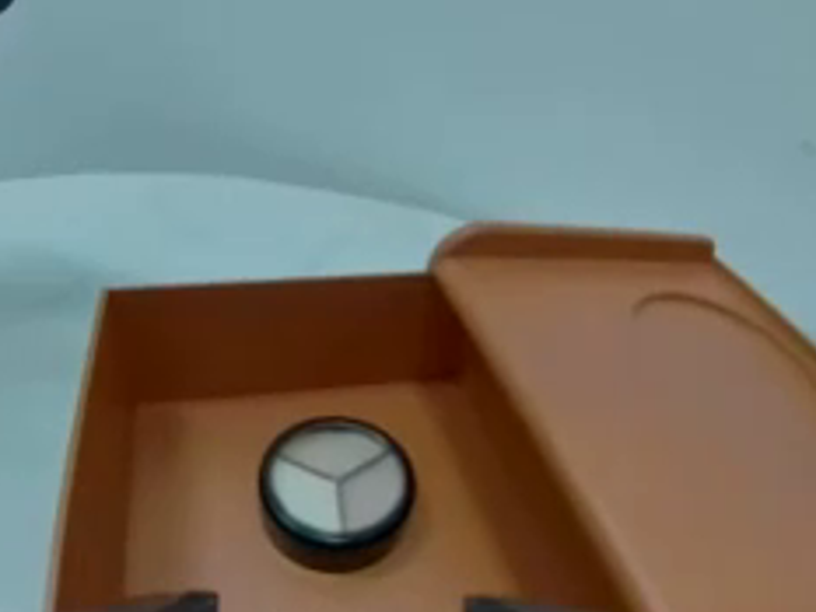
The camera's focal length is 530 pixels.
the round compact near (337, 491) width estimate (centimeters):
4.6
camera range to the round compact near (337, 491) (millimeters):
160
